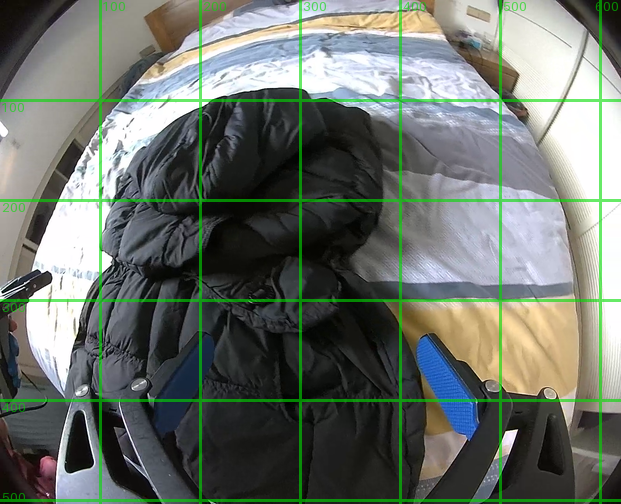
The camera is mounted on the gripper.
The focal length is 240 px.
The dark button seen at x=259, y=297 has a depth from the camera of 226 mm.
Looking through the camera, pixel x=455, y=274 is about 264 mm away.
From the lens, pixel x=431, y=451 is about 197 mm away.
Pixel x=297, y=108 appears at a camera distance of 263 mm.
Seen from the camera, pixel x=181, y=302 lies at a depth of 248 mm.
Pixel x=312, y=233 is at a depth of 242 mm.
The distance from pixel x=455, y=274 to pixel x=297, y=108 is 292 mm.
